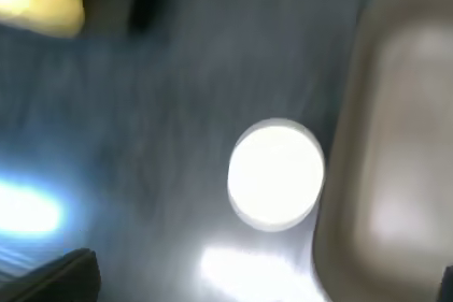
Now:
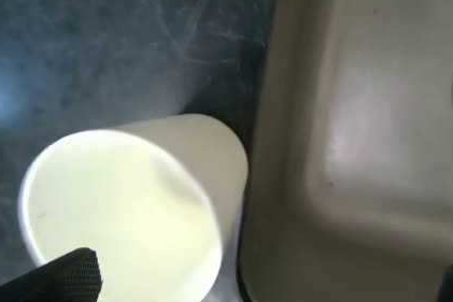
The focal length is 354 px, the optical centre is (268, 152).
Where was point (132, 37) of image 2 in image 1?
[267, 111]
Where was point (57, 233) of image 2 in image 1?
[241, 177]
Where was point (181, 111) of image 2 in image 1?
hidden
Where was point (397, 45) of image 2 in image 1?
[405, 117]
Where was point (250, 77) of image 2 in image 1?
[327, 132]
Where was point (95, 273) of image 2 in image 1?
on the gripper
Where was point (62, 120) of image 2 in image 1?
[220, 154]
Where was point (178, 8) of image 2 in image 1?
[292, 98]
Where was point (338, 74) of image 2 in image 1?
[374, 131]
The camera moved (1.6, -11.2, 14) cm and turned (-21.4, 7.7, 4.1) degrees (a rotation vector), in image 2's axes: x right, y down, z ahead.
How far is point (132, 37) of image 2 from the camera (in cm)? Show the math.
In image 1: (267, 111)
Lens distortion: small
Corrected for the turn = (267, 111) rotated by (21.4, -7.7, -4.1) degrees = (207, -36)
Parallax in x = 207 - 132 = 75 px
Pixels from centre = 207 - 268 = -61 px
Depth = (focal length * move right - pixels from centre * move ahead) / parallax = (354 * 1.6 - (-61) * 14) / 75 = (566.4 - (-854)) / 75 = 1420.4 / 75 = 18.9 cm
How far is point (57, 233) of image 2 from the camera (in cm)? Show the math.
In image 1: (241, 177)
Lens distortion: small
Corrected for the turn = (241, 177) rotated by (21.4, -7.7, -4.1) degrees = (187, 44)
Parallax in y = 44 - 233 = -189 px
Pixels from centre = 44 - 152 = -108 px
Depth = (focal length * move down - pixels from centre * move ahead) / parallax = (354 * (-11.2) - (-108) * 14) / (-189) = (-3964.8 - (-1512)) / (-189) = -2452.8 / (-189) = 13.0 cm
